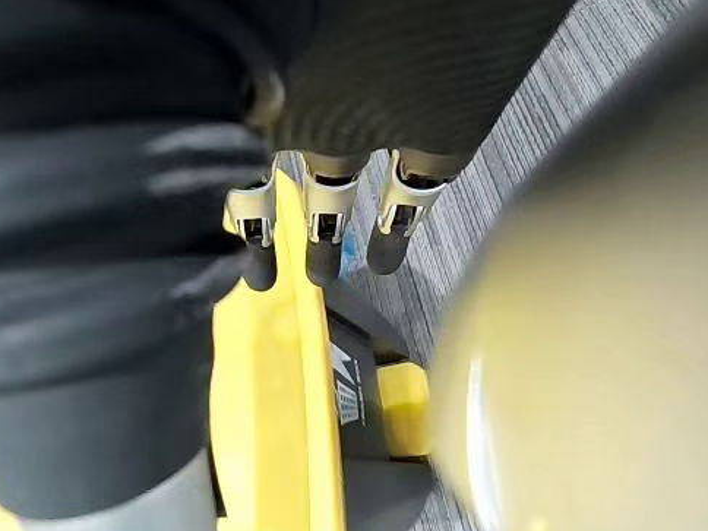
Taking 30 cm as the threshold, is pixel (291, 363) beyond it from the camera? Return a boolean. false
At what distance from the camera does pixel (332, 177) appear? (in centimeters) 13.6
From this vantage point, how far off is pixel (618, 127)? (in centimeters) 10.8
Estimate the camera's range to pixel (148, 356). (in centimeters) 5.0
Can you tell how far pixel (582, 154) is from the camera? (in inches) 4.5
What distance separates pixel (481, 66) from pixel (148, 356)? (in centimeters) 6.9
